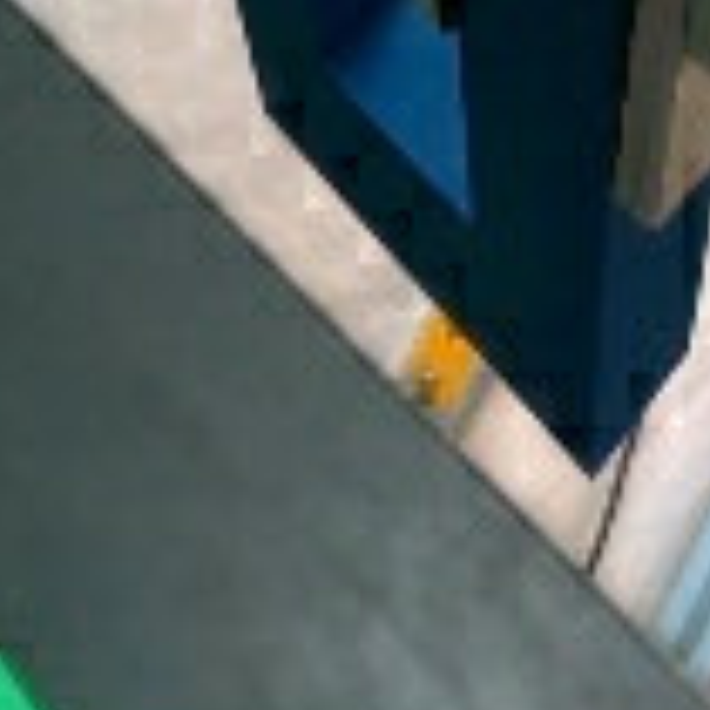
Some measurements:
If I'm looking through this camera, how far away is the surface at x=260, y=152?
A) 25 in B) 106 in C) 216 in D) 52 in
A)
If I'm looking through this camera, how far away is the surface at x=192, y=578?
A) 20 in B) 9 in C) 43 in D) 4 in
A)
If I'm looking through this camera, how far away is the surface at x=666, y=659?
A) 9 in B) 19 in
B)
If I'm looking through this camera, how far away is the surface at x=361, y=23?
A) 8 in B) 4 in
A)
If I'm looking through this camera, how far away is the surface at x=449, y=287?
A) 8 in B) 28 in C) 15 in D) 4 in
A)
